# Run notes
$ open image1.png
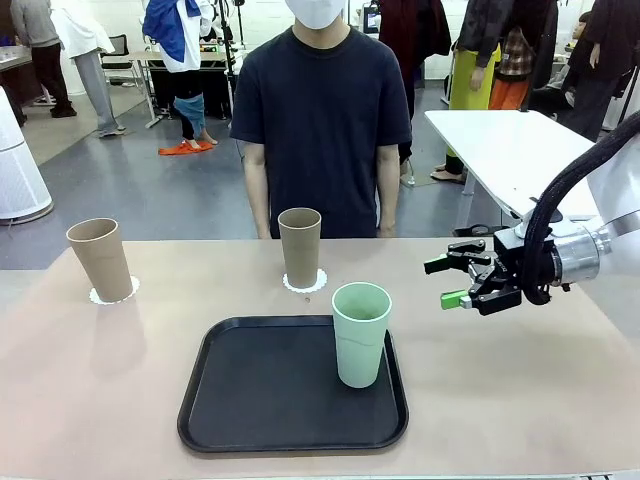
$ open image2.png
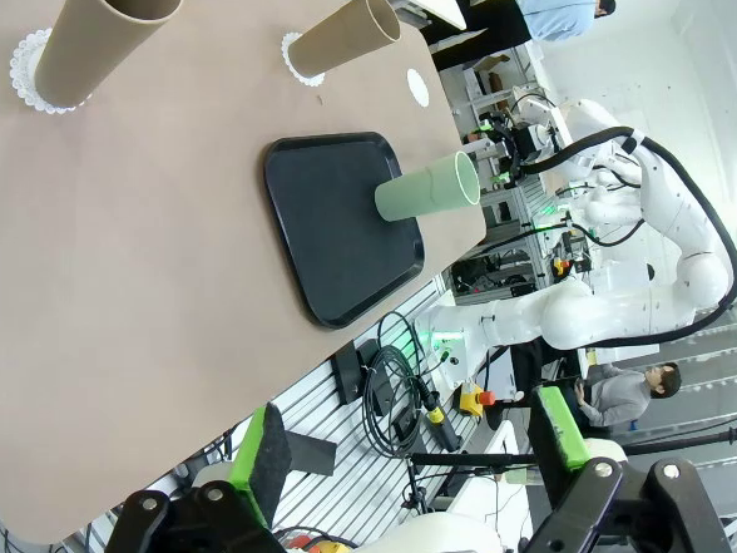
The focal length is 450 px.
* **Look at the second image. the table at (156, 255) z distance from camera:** 41.2 centimetres.
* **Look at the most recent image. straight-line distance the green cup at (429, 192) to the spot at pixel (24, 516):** 66.3 centimetres.
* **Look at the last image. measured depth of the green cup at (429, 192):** 69.3 centimetres.
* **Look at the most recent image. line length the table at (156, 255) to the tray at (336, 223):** 29.7 centimetres.
